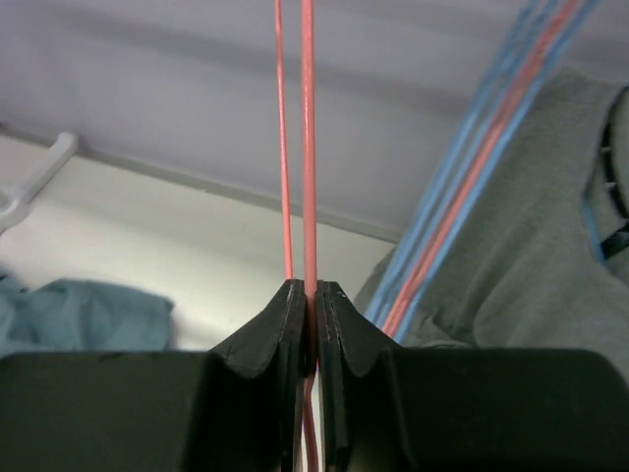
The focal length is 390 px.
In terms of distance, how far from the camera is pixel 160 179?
2.392ft

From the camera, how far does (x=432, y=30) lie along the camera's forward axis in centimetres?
41.7

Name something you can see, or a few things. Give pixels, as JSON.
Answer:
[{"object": "hanger", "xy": [309, 147]}]

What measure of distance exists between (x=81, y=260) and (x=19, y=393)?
0.681 meters

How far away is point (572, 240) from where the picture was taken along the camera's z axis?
320 millimetres

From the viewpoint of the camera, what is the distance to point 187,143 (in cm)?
67.6

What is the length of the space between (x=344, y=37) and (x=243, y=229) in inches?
13.85

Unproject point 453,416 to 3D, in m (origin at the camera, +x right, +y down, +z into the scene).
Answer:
(0.011, 0.014, 0.030)

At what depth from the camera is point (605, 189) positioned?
0.978ft

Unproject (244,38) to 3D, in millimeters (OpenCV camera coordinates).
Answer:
(-85, -249, 490)

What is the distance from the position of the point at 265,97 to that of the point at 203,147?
6.99 inches

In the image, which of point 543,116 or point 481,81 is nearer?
point 543,116

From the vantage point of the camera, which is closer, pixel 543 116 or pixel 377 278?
pixel 543 116

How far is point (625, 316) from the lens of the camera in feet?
0.833

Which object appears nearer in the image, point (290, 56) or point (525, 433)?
point (525, 433)

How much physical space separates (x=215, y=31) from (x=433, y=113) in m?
0.299

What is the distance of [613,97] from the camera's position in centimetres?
30.2

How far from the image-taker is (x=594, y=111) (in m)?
0.316
